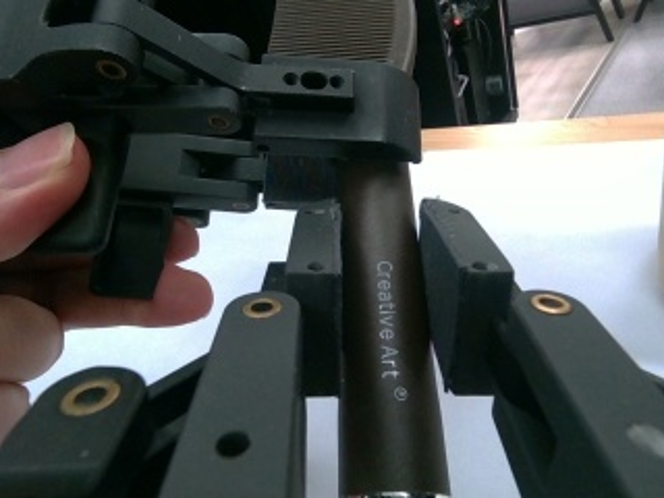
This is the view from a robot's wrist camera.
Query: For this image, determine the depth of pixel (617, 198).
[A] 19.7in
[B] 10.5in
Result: B
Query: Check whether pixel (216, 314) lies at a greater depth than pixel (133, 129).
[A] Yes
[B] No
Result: A
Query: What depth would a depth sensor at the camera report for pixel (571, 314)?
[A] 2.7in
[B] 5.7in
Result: A
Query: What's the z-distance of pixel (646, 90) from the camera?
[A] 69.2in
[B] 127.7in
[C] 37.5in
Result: A
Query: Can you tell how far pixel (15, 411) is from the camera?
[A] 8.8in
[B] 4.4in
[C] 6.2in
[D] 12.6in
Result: B
